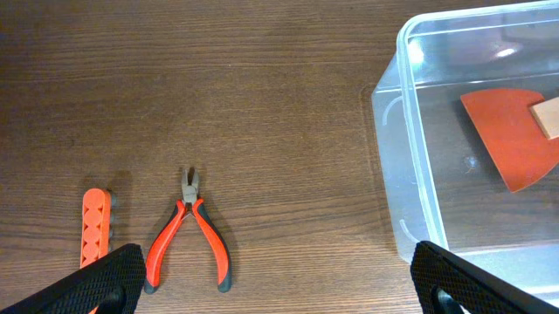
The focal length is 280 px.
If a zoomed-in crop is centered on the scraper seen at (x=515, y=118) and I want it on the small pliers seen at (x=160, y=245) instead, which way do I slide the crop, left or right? left
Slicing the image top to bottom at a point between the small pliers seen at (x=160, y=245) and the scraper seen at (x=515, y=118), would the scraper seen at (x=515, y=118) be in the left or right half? right
